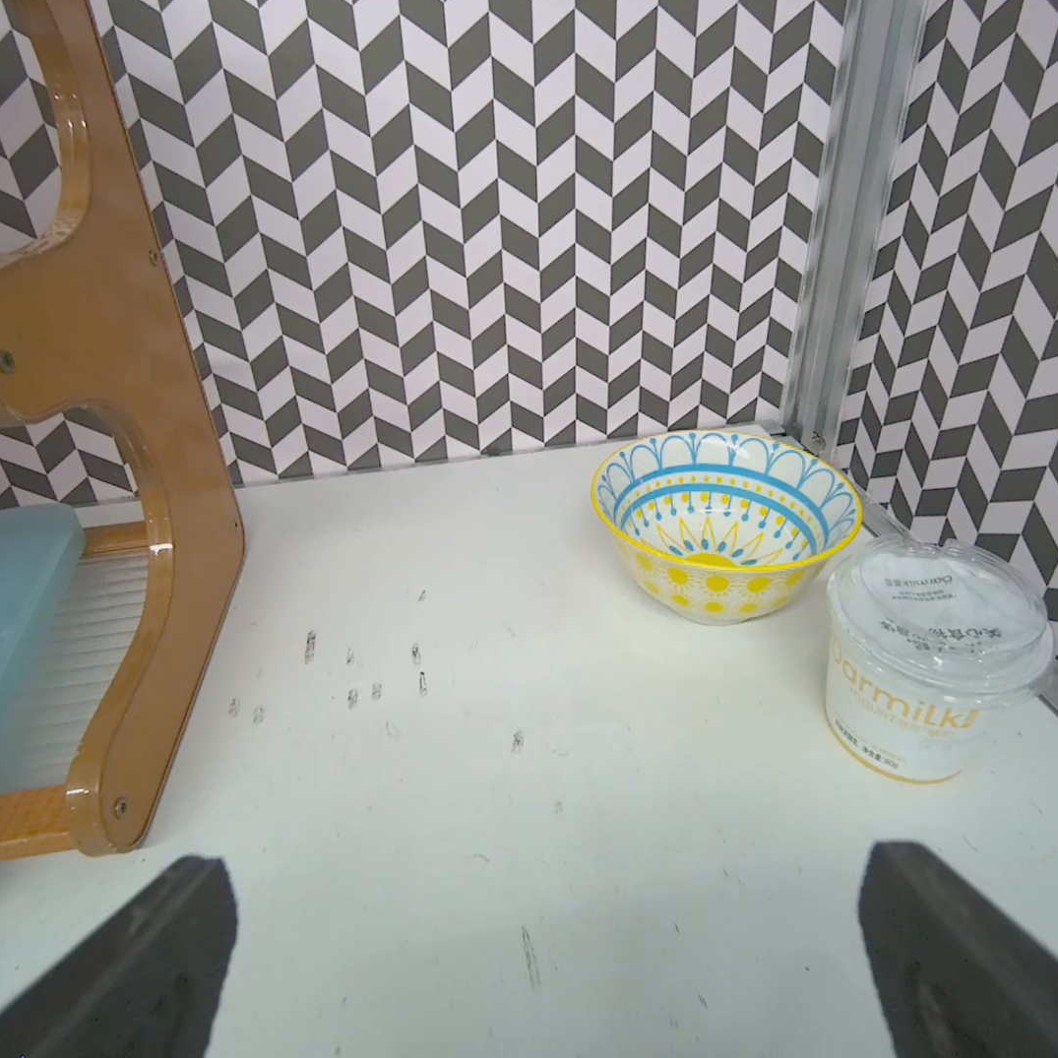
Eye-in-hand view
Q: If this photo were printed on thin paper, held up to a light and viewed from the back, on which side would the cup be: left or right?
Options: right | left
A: left
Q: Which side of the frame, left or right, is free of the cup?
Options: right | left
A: left
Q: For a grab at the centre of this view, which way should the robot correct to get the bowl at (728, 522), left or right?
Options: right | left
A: right
